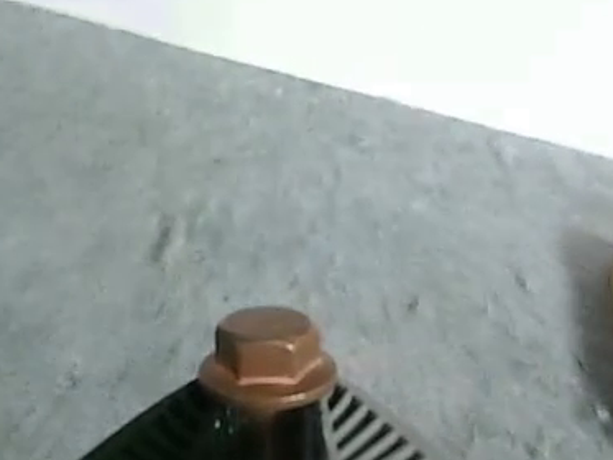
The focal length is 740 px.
Which is closer: the surface at (577, 84), the surface at (178, 280)?
[A] the surface at (178, 280)
[B] the surface at (577, 84)
A
How far is the surface at (464, 319) away from the surface at (580, 358)?
[A] 11.9 cm
[B] 36.5 cm
[C] 20.8 cm
[D] 6.8 cm
D
Is the camera closer to the surface at (4, 104) than to the surface at (275, 293)?
[A] No
[B] Yes
A
What is the Euclidean distance between the surface at (577, 84) and the surface at (416, 454)?
[A] 186.7 cm
[B] 95.7 cm
[C] 49.1 cm
C
How far into the scene is the surface at (464, 319), counting from the camera?
[A] 42.1 cm
[B] 20.1 cm
A
